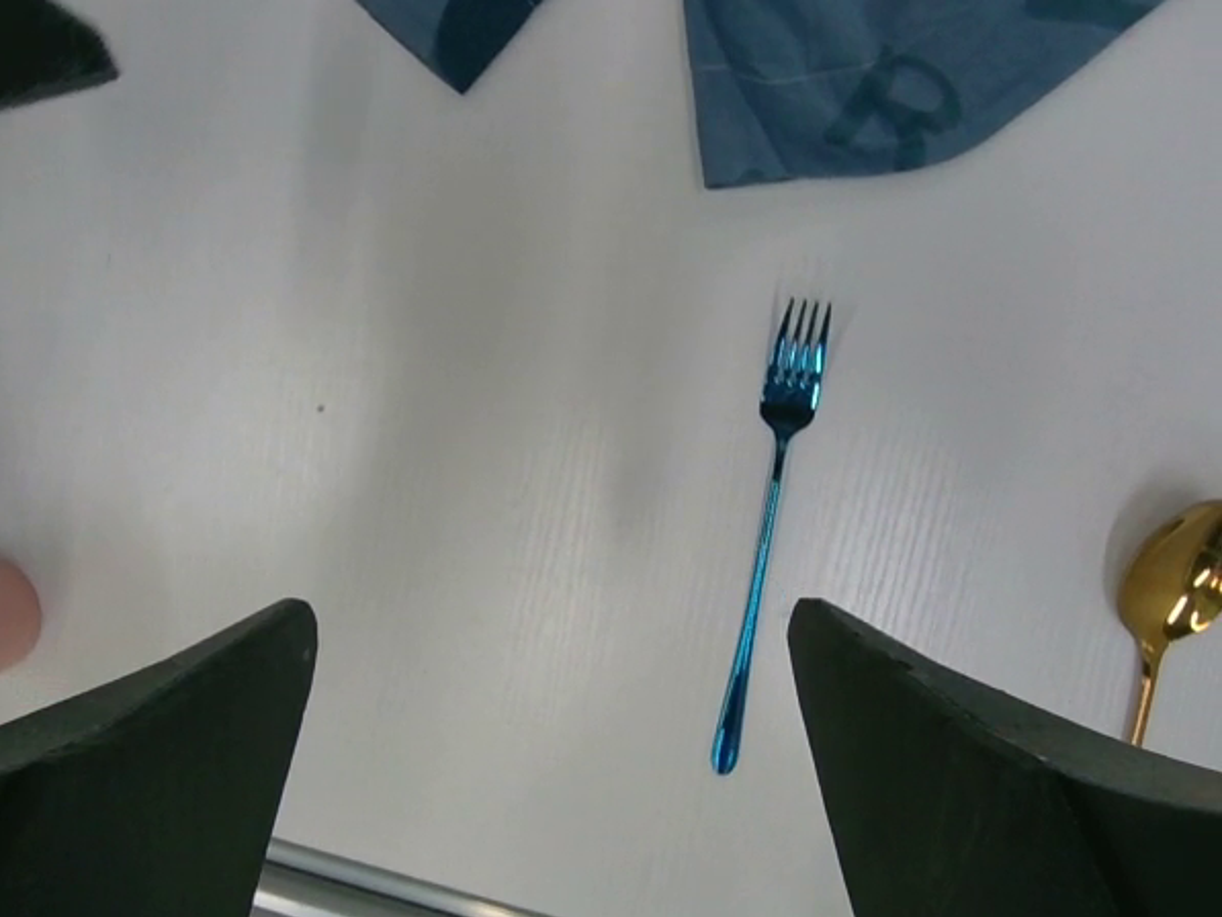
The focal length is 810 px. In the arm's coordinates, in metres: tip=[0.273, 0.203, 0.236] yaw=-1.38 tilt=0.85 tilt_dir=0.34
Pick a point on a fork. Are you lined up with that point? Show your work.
Fork: pixel (789, 400)
Going straight down, the gripper lands at: (636, 526)
Error right in the image ≈ 0.067 m
Error up in the image ≈ 0.056 m
Image right, in the arm's axes = (cos(yaw), sin(yaw)) = (cos(-1.38), sin(-1.38)) = (0.190, -0.982)
Image up, in the arm's axes = (-sin(yaw), cos(yaw)) = (0.982, 0.190)
Move = error right × image right + error up × image up = 0.067 × (0.190, -0.982) + 0.056 × (0.982, 0.190) = (0.068, -0.055) m
New position = tip + move = (0.273, 0.203) + (0.068, -0.055) = (0.341, 0.148) m
Distance to move = √(0.068² + (-0.055)²) = 0.087 m
Lined up (within 0.02 m)? 0.087 ≥ 0.02, so no
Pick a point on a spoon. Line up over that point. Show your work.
Spoon: pixel (1171, 592)
Going straight down, the gripper lands at: (636, 526)
Error right in the image ≈ 0.214 m
Error up in the image ≈ -0.021 m
Image right, in the arm's axes = (cos(yaw), sin(yaw)) = (cos(-1.38), sin(-1.38)) = (0.190, -0.982)
Image up, in the arm's axes = (-sin(yaw), cos(yaw)) = (0.982, 0.190)
Move = error right × image right + error up × image up = 0.214 × (0.190, -0.982) + (-0.021) × (0.982, 0.190) = (0.020, -0.214) m
New position = tip + move = (0.273, 0.203) + (0.020, -0.214) = (0.293, -0.011) m
Distance to move = √(0.020² + (-0.214)²) = 0.215 m
Lined up before moving (within 0.02 m)? 0.215 ≥ 0.02, so no
